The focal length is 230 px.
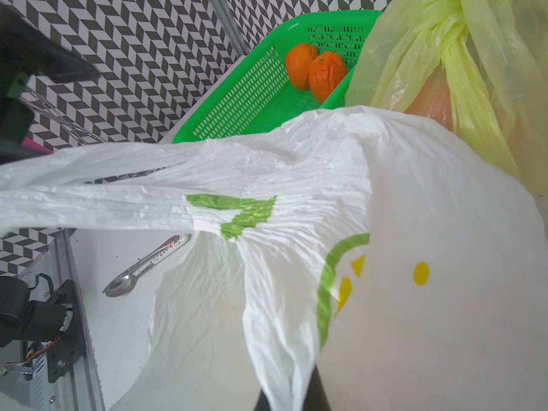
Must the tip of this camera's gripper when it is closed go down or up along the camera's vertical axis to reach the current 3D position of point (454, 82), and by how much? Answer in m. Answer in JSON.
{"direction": "up", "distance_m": 0.154}

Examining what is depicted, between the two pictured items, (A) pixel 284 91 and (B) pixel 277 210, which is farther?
(A) pixel 284 91

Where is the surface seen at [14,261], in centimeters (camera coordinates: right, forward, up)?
(-68.1, 60.9, -13.8)

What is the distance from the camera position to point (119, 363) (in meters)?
0.362

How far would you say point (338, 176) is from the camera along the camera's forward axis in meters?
0.111

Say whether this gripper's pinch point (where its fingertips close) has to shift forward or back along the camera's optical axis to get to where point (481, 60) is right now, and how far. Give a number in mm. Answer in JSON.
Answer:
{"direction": "forward", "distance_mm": 92}

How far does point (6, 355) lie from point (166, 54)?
2.457 ft

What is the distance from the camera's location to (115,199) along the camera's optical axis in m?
0.110

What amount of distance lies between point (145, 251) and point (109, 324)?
132 mm

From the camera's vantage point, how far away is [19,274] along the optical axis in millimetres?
620

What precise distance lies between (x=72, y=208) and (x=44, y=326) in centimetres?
49.6

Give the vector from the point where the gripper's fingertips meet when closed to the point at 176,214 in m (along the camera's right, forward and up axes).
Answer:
(-0.051, 0.024, 0.050)

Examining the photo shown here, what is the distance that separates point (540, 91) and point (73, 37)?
2.571ft

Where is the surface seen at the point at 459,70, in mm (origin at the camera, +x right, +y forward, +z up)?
(155, 194, 105)

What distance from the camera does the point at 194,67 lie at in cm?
72.0

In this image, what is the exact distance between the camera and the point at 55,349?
0.421 metres

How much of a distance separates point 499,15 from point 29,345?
812 millimetres

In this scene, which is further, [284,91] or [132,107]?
[132,107]

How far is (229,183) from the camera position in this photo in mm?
135

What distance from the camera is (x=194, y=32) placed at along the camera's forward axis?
26.97 inches

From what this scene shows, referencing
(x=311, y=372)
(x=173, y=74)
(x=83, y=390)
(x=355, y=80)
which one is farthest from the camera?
(x=173, y=74)

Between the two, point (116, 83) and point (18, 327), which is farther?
point (116, 83)

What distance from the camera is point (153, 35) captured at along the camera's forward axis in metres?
0.625

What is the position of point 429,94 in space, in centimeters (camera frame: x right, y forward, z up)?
(15.2, 22.6, 10.1)

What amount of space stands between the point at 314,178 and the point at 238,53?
2.714 feet

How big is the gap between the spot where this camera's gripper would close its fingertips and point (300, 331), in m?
0.023

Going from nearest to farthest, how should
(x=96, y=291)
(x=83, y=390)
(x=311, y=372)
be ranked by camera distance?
(x=311, y=372) → (x=83, y=390) → (x=96, y=291)
